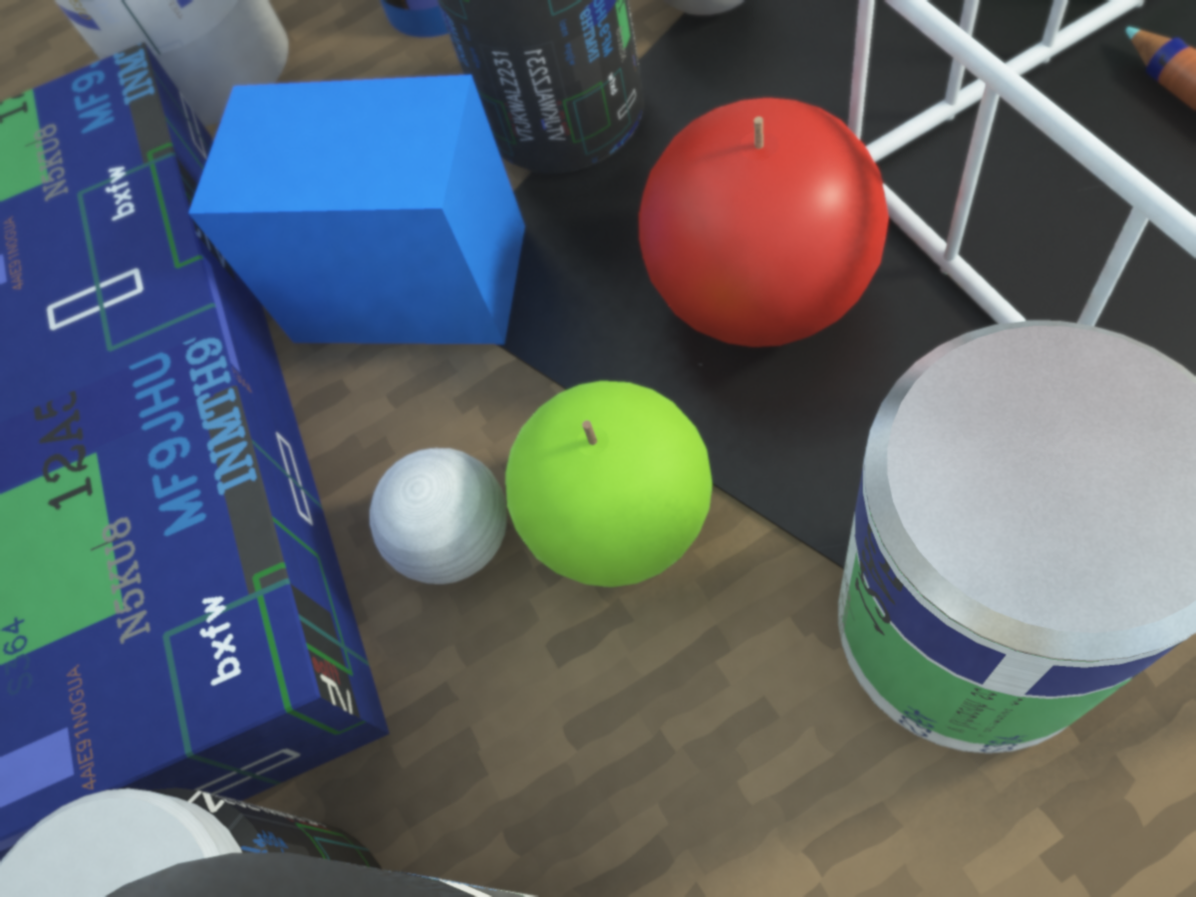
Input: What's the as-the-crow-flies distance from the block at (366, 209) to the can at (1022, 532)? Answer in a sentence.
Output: The can at (1022, 532) lies at a distance from the block at (366, 209) of about 0.206 m.
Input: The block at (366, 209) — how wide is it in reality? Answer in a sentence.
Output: The span of the block at (366, 209) from edge to edge is 0.114 m.
